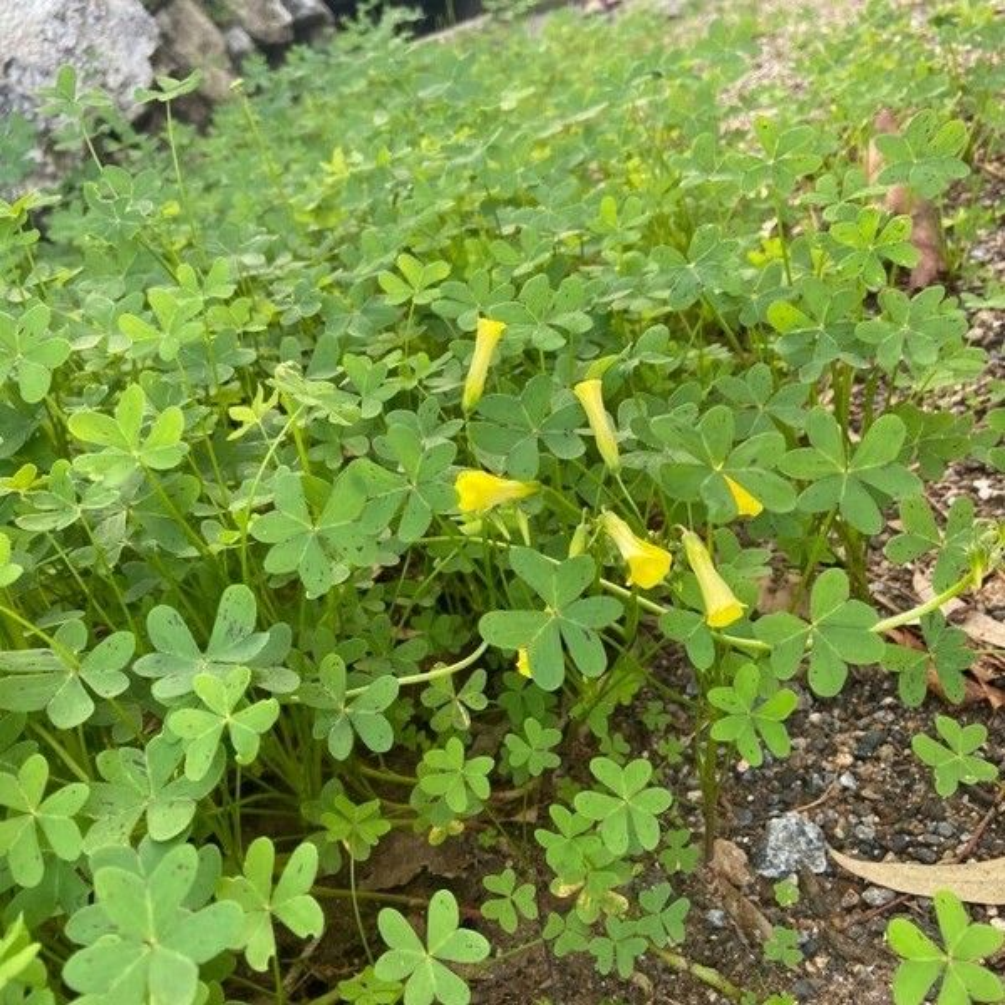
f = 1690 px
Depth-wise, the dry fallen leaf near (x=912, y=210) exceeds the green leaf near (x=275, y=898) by 33.0 centimetres.
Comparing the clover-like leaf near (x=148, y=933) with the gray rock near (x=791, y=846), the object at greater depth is the gray rock.
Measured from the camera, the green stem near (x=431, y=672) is 52.7 centimetres away.
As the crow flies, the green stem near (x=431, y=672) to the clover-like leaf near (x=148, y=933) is 13.8 centimetres.
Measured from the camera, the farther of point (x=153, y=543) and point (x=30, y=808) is point (x=153, y=543).
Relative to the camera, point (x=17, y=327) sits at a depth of 56.4 centimetres.
